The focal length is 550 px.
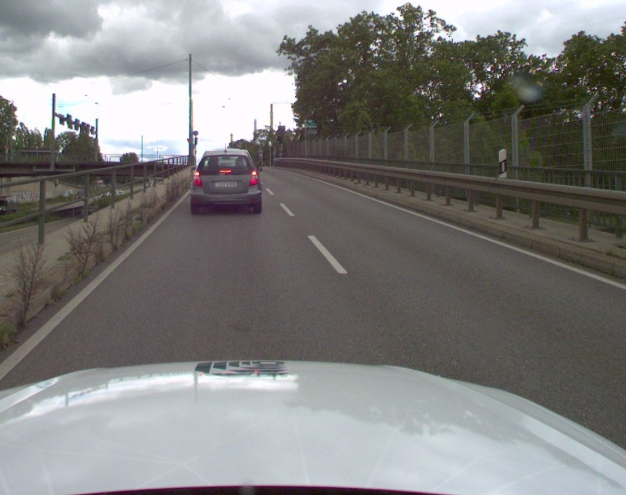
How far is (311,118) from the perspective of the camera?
4715 centimetres

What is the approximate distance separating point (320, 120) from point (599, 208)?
128ft

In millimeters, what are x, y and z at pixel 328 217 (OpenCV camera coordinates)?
(290, -696, 12992)

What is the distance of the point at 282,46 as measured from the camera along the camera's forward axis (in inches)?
1914

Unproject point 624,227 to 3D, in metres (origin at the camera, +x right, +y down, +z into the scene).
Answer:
(4.64, -0.37, 9.21)

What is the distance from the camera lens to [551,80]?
2619 inches

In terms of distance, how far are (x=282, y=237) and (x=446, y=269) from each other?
334 cm

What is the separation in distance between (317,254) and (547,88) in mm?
64441

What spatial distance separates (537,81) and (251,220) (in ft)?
205

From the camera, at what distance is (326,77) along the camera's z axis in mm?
40299

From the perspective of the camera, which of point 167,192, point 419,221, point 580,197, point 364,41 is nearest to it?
point 580,197

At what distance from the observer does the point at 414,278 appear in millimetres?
6987

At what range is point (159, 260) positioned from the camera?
774cm

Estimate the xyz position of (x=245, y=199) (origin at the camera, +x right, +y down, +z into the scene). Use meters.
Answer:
(-1.65, -1.11, 12.96)

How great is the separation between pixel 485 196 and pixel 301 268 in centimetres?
773

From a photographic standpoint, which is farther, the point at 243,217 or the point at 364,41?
the point at 364,41

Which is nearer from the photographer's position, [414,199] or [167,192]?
[414,199]

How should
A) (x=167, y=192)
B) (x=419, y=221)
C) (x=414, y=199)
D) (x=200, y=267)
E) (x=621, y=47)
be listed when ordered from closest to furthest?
1. (x=200, y=267)
2. (x=419, y=221)
3. (x=414, y=199)
4. (x=167, y=192)
5. (x=621, y=47)

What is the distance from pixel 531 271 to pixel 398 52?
4001 centimetres

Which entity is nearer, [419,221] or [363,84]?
[419,221]

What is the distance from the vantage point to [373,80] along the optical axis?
129ft

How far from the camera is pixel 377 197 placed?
59.9 ft

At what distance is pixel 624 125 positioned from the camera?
931 cm
